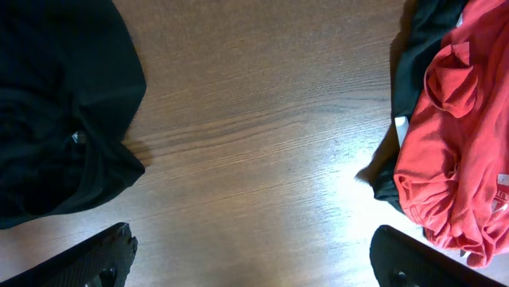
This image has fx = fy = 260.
Could you tell me the side and height adjustment to line the gripper up with the black garment @ (73, 86) (m)?
0.183 metres left, 0.015 metres up
What is the remaining forward travel for the fingers to reach the black garment @ (73, 86) (m)?
0.188 metres
